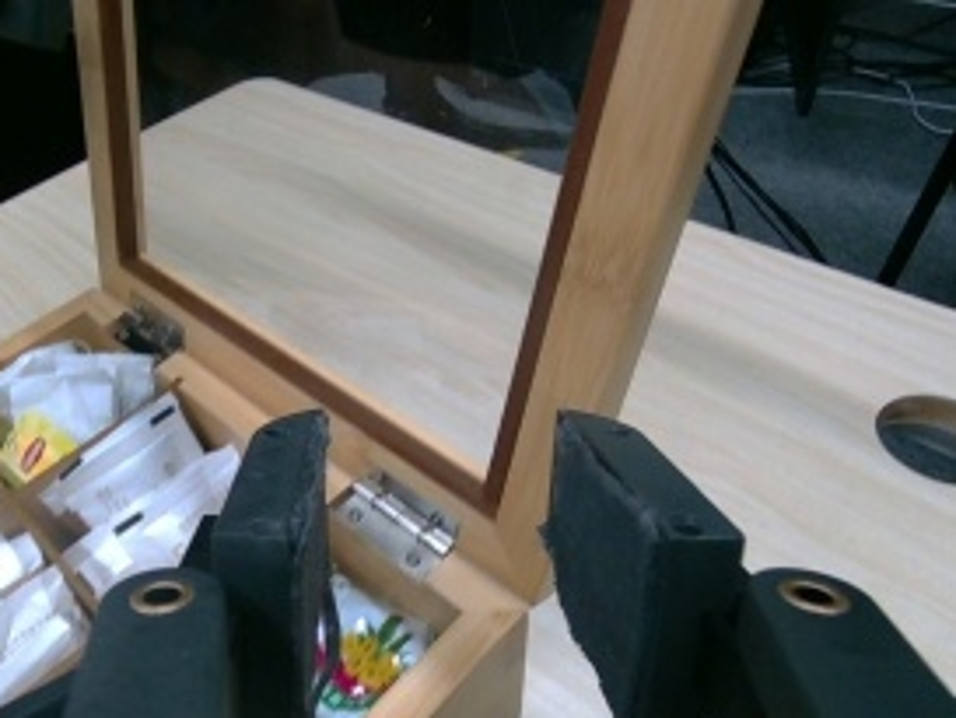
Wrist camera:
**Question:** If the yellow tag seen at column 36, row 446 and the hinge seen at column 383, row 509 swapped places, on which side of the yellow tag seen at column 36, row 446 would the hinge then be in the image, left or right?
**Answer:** Left.

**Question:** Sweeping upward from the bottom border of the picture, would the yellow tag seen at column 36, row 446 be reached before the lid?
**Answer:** Yes.

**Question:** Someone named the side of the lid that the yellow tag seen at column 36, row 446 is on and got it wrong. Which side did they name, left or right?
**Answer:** Right.

